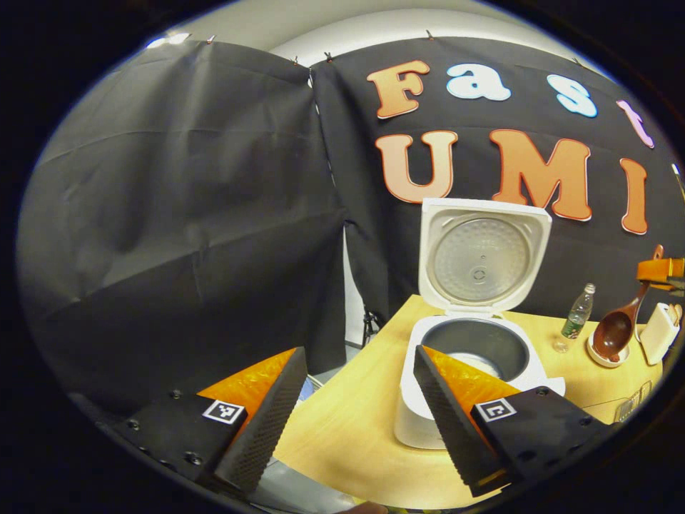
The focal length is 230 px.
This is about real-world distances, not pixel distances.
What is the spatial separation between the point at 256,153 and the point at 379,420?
0.939m

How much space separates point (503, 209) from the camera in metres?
0.294

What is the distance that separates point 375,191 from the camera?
40.04 inches

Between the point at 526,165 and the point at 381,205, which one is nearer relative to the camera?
the point at 526,165

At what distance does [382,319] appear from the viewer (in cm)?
122.6

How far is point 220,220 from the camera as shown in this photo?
0.600 m

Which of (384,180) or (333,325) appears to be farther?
(333,325)

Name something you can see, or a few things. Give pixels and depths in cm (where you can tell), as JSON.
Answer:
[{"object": "white toaster", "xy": [658, 331]}, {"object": "rice cooker", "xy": [494, 345], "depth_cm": 37.3}, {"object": "small clear bottle", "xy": [578, 312]}, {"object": "small white plate", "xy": [610, 364]}, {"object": "wooden table", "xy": [354, 427], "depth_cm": 33.1}, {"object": "wooden spoon", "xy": [616, 329]}]

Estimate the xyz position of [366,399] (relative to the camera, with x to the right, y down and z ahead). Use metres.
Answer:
(0.047, 0.355, 0.409)

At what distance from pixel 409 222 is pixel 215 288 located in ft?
2.569

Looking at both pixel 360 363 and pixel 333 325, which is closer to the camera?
pixel 360 363

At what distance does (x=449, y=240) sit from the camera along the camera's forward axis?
0.384 meters

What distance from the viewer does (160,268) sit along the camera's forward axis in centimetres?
45.3

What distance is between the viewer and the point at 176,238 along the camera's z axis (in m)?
0.492

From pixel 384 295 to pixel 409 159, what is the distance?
0.784 m

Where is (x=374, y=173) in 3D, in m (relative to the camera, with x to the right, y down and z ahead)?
(0.141, -0.433, 0.974)

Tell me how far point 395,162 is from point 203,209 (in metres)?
0.741

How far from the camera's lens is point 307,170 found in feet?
2.991
